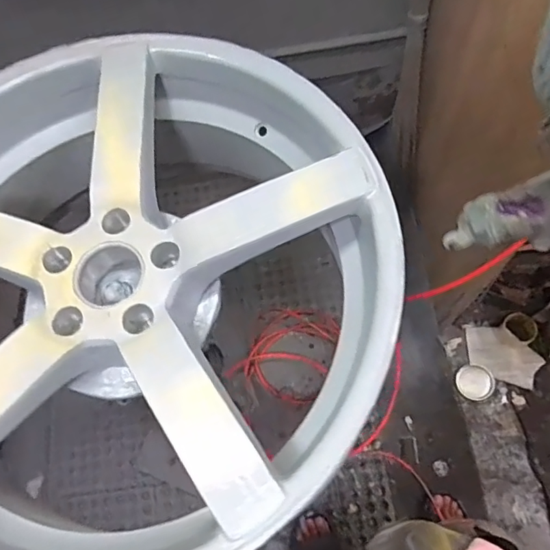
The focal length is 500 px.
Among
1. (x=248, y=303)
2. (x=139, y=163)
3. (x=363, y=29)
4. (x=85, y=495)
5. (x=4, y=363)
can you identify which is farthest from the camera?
(x=248, y=303)

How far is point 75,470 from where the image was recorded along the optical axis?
1.322 m

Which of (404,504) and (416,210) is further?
(416,210)

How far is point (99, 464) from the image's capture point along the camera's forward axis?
1321mm

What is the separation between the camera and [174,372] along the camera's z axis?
0.417 metres

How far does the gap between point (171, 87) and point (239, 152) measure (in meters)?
0.109

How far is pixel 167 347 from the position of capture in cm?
42.9

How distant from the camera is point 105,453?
52.36 inches

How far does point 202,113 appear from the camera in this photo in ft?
1.964

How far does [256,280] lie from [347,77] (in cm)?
61.3

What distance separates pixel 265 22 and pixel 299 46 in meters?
0.099

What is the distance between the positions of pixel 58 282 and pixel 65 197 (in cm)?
24.1

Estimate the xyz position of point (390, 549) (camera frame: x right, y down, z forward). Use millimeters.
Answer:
(141, 333, 610)

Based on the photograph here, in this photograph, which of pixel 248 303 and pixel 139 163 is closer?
pixel 139 163

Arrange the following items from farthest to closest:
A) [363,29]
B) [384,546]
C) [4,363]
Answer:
1. [363,29]
2. [384,546]
3. [4,363]

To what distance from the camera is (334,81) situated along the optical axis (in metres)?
1.323

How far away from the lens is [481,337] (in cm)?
132.5

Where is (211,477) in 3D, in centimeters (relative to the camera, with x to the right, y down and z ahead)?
(-4.8, 15.2, 37.5)

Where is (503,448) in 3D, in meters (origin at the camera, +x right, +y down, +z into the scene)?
(0.561, 0.425, 1.230)

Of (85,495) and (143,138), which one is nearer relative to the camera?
(143,138)

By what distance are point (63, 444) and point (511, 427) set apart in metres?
1.211

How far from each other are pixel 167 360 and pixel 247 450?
0.102 meters

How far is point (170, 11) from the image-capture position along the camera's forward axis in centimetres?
114.8
